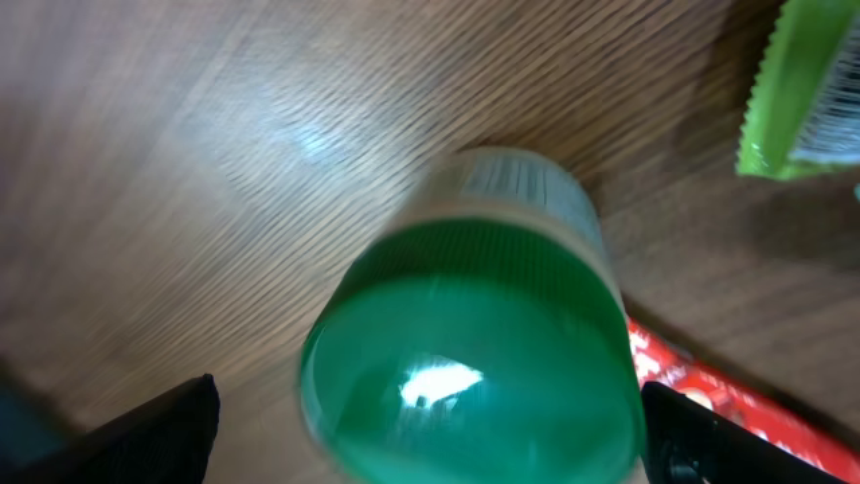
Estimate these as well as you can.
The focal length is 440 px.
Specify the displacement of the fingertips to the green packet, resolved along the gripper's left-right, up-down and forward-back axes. Right by 9.1 cm, up by 5.3 cm, forward by 3.6 cm
